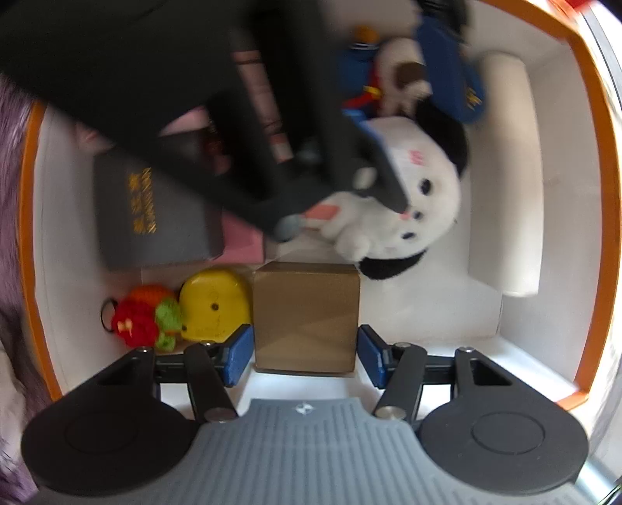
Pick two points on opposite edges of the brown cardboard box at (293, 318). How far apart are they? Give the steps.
True size ≈ 4.9 cm
Edge pixels: (252, 317), (358, 321)
Size in the image = √((358 - 252)² + (321 - 317)²) = 106 px
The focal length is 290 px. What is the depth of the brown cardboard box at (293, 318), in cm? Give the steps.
Depth = focal length × true size / size in the image = 290 × 4.9 / 106 = 13.4 cm
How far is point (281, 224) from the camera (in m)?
0.106
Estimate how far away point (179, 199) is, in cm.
15.1
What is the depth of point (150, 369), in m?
0.074
